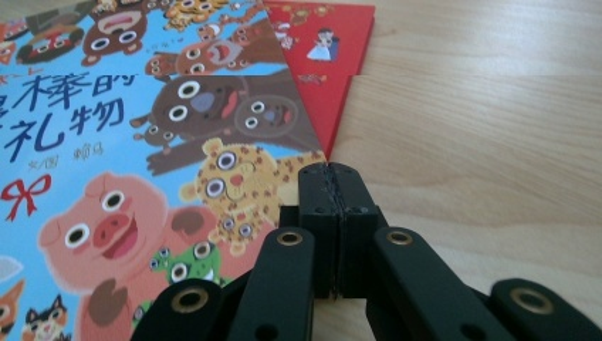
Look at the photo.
Camera-to-spot at pixel (321, 142) range? Roughly is fine. -> ~15 centimeters
Camera-to-spot at pixel (531, 266) range? Roughly is fine. -> ~12 centimeters
Camera-to-spot at pixel (433, 37) range? Roughly is fine. -> ~20 centimeters
